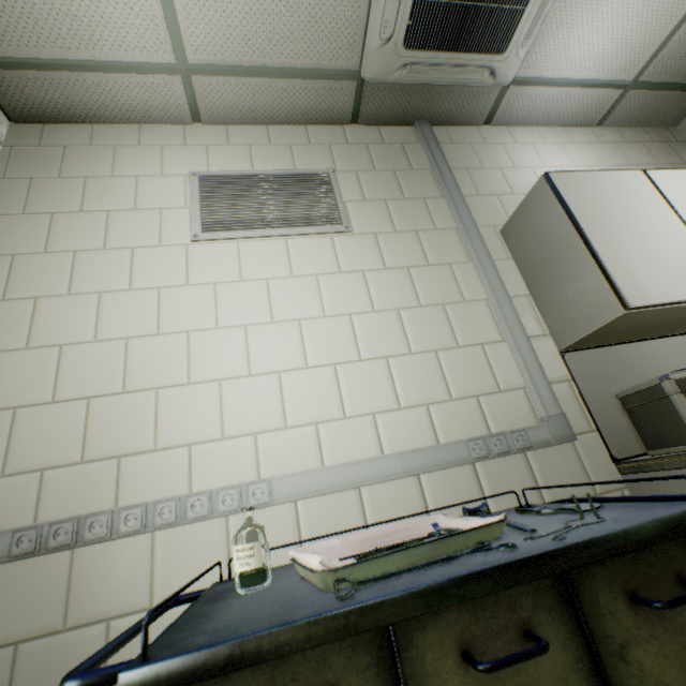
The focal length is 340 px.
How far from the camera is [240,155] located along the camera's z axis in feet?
6.75

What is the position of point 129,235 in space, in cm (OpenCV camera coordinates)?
(-107, -54, 171)

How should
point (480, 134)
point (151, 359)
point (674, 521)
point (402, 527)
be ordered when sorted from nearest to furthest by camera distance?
1. point (674, 521)
2. point (402, 527)
3. point (151, 359)
4. point (480, 134)

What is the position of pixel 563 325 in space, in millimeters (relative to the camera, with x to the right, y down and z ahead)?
(1093, -88, 1702)

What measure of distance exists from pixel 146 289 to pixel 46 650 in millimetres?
1301

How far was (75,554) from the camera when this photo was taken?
114 centimetres

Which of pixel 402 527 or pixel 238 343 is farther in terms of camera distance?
pixel 238 343

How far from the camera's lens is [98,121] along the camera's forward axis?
200 centimetres

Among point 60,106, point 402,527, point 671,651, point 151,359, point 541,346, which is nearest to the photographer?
point 671,651

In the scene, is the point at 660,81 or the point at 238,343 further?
the point at 660,81

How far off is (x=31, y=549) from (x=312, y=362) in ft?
3.68

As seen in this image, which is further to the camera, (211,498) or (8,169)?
(8,169)

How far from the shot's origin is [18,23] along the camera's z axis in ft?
5.17

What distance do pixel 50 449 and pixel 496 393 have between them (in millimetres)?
1835

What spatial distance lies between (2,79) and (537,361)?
9.95 ft

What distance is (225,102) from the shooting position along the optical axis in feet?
6.70

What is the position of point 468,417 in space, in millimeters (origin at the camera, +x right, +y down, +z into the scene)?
(564, 333, 1535)

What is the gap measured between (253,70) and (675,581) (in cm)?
262

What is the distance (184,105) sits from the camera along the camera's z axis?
2.01 m

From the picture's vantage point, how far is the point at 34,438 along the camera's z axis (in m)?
1.27

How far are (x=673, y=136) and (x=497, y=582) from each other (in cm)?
394

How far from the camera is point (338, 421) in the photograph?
1.45 meters

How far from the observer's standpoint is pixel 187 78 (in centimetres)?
191
